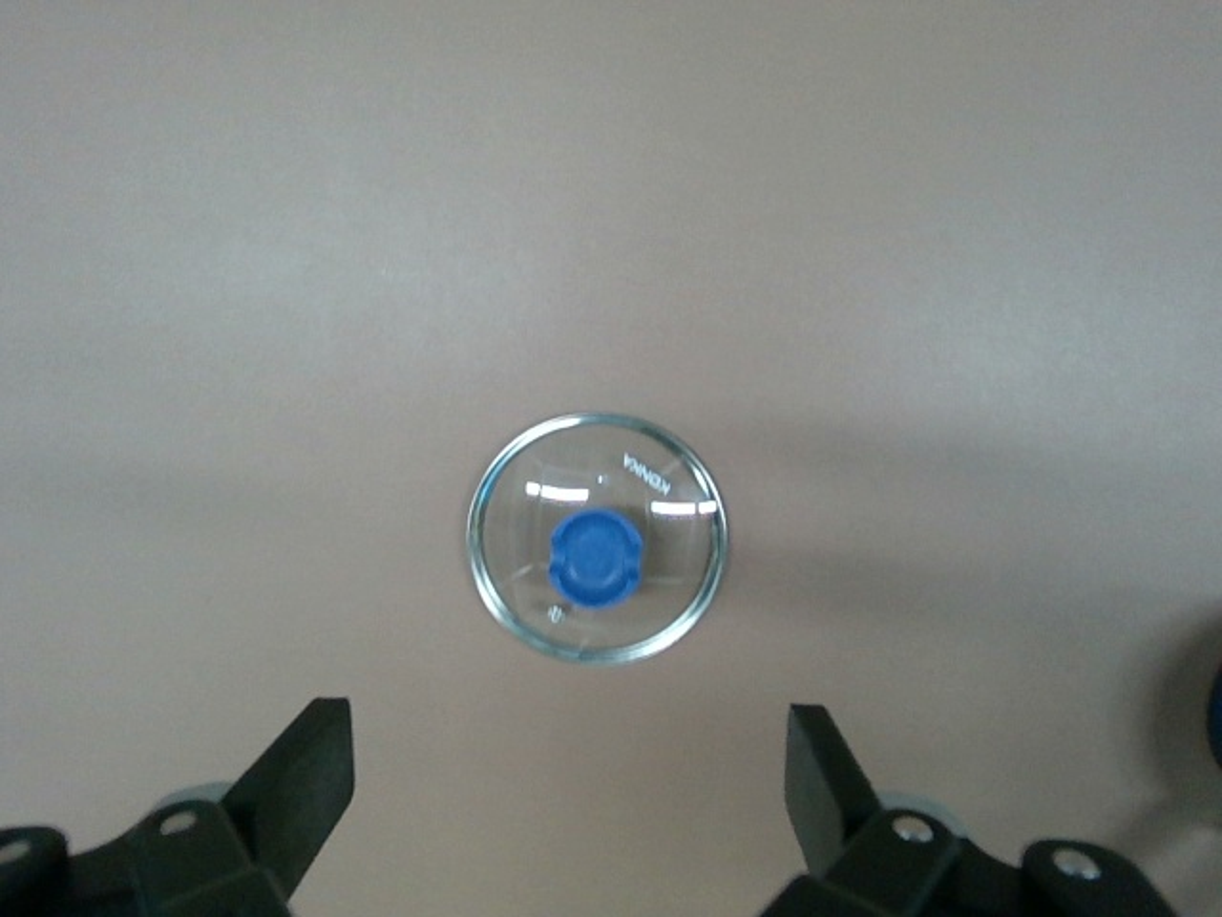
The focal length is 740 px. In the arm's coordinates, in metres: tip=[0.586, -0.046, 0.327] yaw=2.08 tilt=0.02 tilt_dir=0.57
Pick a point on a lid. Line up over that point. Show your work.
Lid: pixel (596, 524)
Where the gripper would land: (599, 520)
Gap right in the image ≈ -0.001 m
Gap up in the image ≈ -0.003 m
Image right, in the arm's axes = (cos(yaw), sin(yaw)) = (cos(2.08), sin(2.08)) = (-0.487, 0.873)
Image up, in the arm's axes = (-sin(yaw), cos(yaw)) = (-0.873, -0.487)
Move = gap right * image right + gap up * image up = -0.001 * (-0.487, 0.873) + (-0.003) * (-0.873, -0.487) = (0.003, 0.001) m
Target = tip + move = (0.586, -0.046) + (0.003, 0.001) = (0.589, -0.045) m
Length of the move = sqrt(0.003^2 + 0.001^2) = 0.003 m
Lined up already (within 0.02 m)? 0.003 < 0.02, so yes
